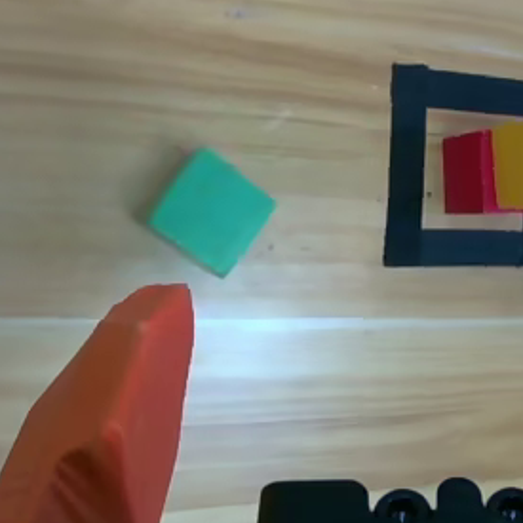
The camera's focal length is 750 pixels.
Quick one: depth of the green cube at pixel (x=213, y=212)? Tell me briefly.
In this image, the depth of the green cube at pixel (x=213, y=212) is roughly 31.2 centimetres.
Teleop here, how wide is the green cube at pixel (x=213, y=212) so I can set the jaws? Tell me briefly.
In reality, the green cube at pixel (x=213, y=212) is 4.1 centimetres wide.
